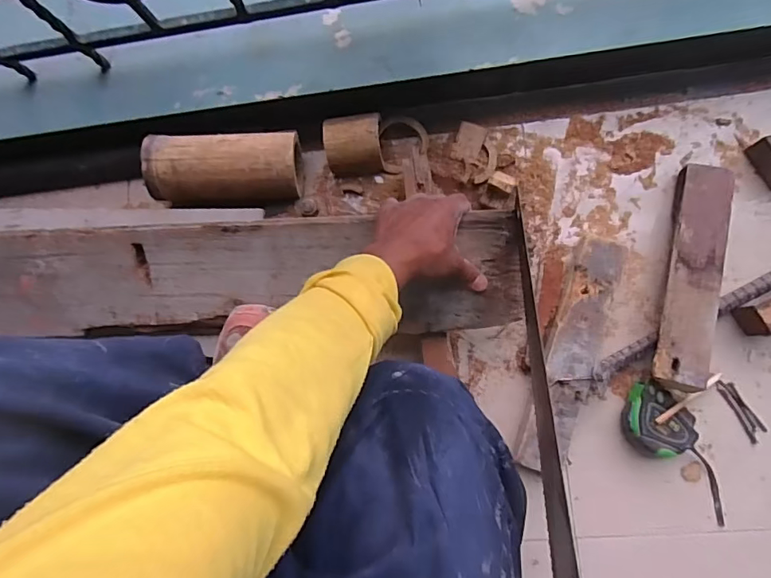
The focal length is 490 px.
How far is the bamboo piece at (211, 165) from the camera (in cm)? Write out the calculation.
Opposite edges: (141, 172), (302, 168)
Real span: about 22.0 cm
Span in pixels = sqrt((302 - 141)^2 + (172 - 168)^2) = 161 px
Depth = focal length * real span / span in pixels = 490 * 22.0 / 161 = 67.0 cm
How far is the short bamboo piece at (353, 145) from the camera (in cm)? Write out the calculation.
Opposite edges: (353, 115), (353, 177)
Real span: about 8.6 cm
Span in pixels = 177 - 115 = 62 px
Depth = focal length * real span / span in pixels = 490 * 8.6 / 62 = 68.0 cm
